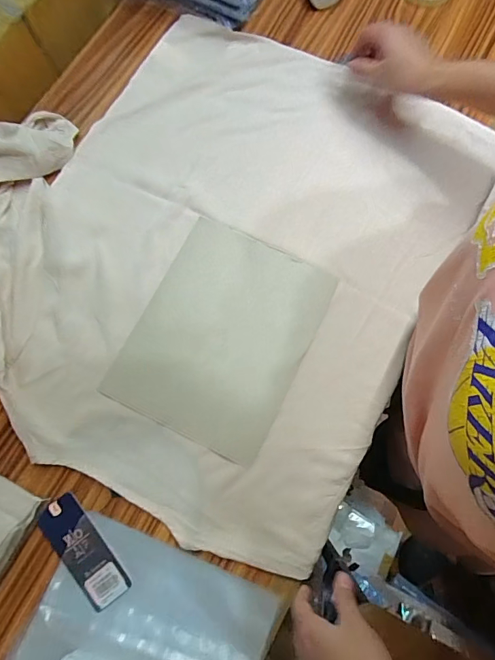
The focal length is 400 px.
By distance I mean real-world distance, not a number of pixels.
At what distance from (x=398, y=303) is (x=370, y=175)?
188mm

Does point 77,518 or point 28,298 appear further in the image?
point 28,298

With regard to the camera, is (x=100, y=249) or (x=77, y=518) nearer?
(x=77, y=518)

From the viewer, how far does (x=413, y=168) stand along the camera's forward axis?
54.1cm

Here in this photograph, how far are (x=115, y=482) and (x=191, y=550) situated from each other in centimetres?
11.1

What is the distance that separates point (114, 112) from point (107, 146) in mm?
59

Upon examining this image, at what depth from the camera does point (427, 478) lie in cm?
32.0

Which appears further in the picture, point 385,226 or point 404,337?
point 385,226

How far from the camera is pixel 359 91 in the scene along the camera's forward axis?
577 mm

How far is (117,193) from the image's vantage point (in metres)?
0.538

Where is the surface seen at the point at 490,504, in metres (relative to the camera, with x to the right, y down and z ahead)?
(0.128, 0.092, 0.200)

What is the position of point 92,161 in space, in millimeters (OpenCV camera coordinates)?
(-204, -225, 549)

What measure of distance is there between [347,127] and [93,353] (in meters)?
0.459

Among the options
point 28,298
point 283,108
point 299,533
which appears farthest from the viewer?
point 283,108

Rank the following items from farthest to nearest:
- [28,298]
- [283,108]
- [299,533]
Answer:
[283,108]
[28,298]
[299,533]

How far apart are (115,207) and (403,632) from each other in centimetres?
59.5

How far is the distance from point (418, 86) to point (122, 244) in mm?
411

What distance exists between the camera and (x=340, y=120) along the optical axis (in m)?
0.562

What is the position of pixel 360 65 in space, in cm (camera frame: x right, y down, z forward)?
(14.3, -33.0, 49.1)

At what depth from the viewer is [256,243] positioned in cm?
51.6

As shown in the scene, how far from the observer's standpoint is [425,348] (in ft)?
1.110

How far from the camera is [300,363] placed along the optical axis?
0.481 m

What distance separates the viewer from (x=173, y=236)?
524 millimetres
